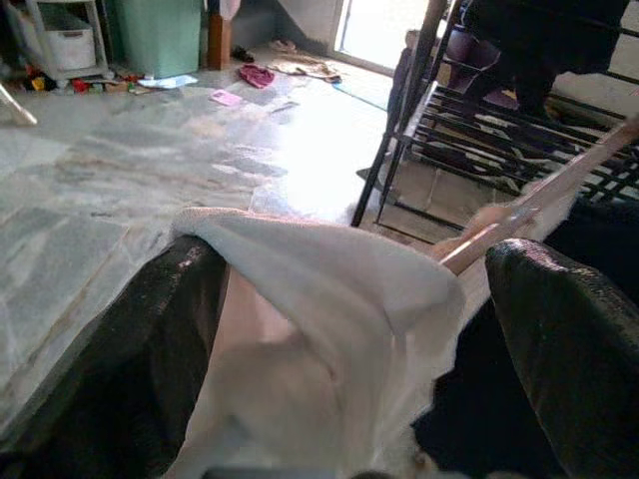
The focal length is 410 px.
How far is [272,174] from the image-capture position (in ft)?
4.743

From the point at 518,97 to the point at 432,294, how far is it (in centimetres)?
99.8

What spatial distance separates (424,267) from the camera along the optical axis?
0.355ft

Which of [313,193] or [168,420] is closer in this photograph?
[168,420]

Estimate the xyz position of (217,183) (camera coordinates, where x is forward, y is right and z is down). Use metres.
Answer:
(1.345, -0.339, -0.174)

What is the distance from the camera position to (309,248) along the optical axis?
0.095 m

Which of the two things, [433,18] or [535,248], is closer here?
[535,248]

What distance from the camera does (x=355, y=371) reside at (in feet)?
0.360

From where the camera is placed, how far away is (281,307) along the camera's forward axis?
0.096 m

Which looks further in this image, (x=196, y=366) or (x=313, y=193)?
(x=313, y=193)

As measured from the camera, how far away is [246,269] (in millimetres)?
88

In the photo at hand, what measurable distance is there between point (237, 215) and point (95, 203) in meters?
1.258

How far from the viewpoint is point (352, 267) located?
10.1 cm

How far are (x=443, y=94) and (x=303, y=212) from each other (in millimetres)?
564

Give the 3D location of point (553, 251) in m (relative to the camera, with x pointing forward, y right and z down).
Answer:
(0.083, 0.048, 0.003)

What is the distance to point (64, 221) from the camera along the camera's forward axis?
1.095 metres

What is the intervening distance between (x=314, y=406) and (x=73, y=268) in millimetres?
1060

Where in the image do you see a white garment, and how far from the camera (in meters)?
(329, 299), 0.100 meters
